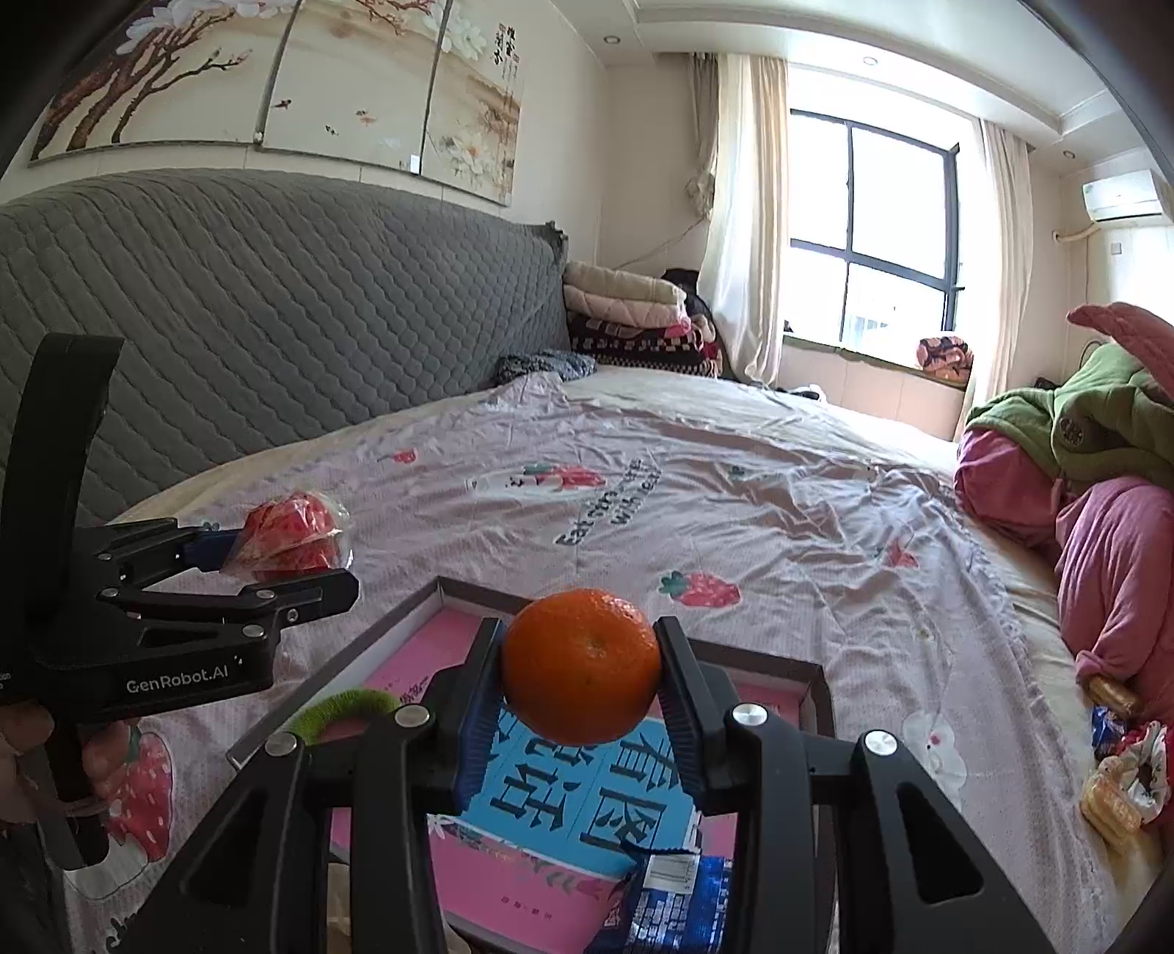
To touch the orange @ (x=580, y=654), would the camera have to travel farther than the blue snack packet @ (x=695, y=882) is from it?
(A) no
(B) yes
A
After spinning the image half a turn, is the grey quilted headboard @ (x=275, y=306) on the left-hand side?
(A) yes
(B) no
B
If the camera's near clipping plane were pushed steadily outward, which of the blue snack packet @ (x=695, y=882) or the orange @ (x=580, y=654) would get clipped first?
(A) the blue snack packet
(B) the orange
B
